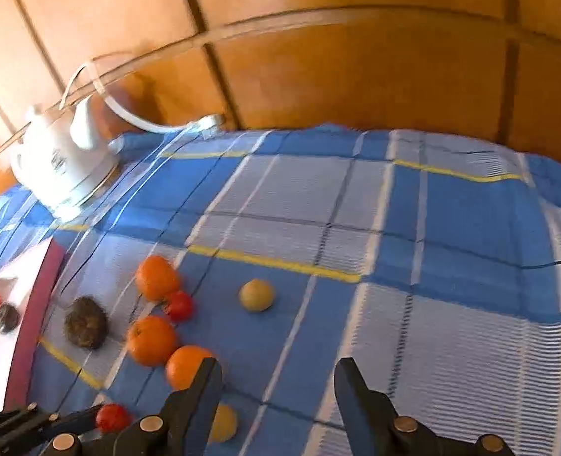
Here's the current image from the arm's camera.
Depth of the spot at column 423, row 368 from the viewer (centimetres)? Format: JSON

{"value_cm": 16.5}

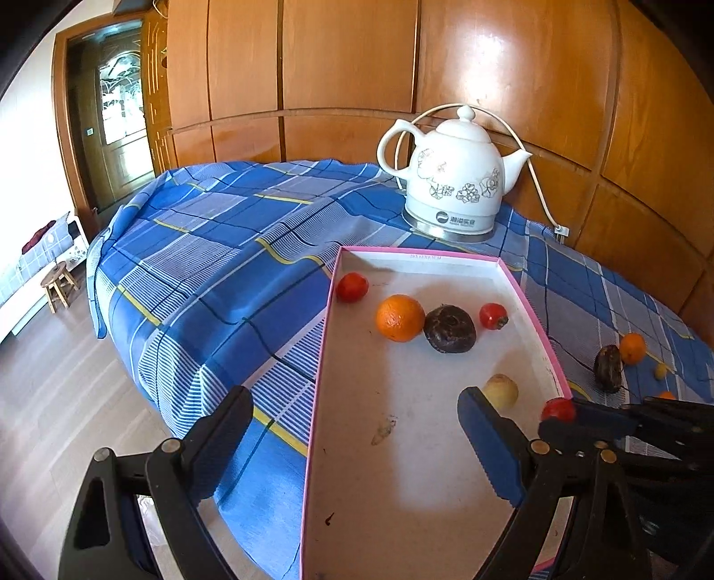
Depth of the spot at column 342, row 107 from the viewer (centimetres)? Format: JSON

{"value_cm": 51.4}

